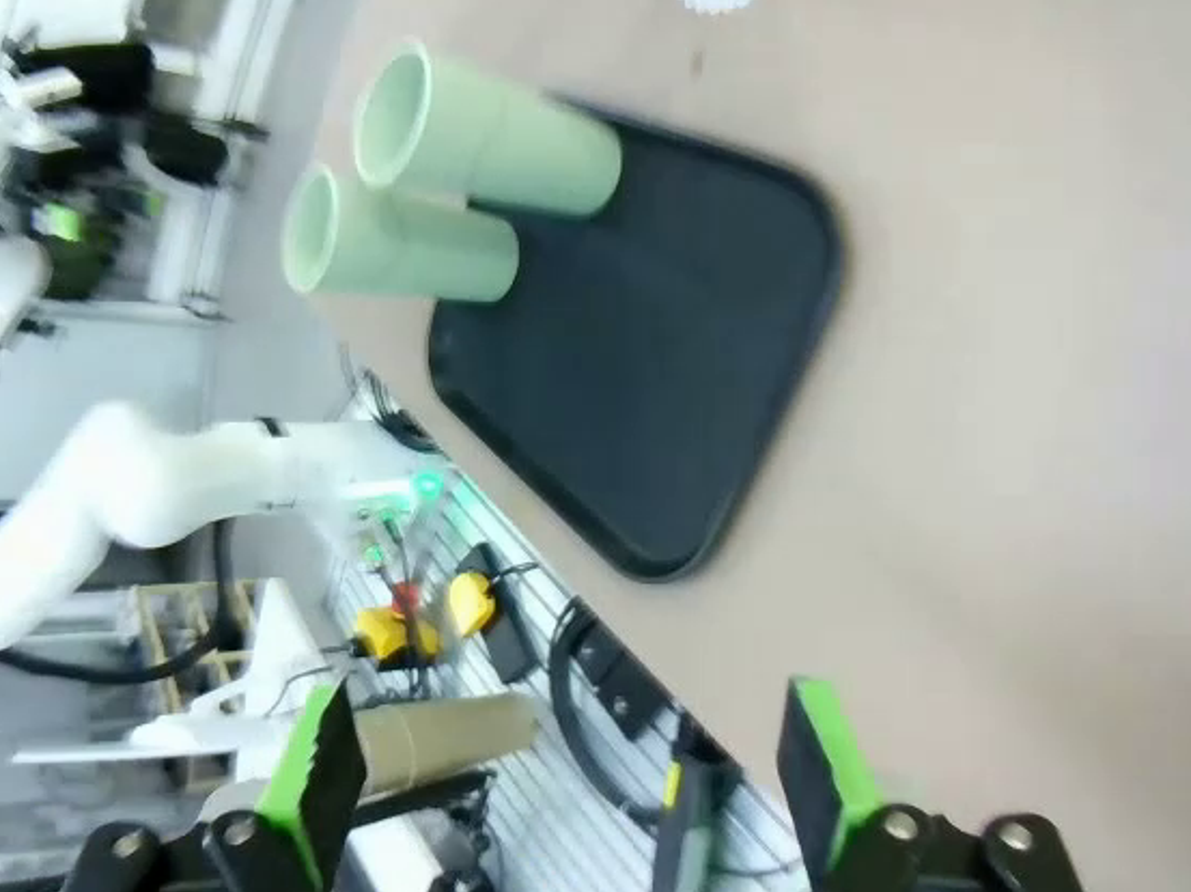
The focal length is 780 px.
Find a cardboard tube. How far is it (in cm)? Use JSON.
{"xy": [425, 742], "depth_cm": 71.8}
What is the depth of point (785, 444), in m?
0.408
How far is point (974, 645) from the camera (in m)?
0.324
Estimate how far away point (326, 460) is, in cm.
89.6
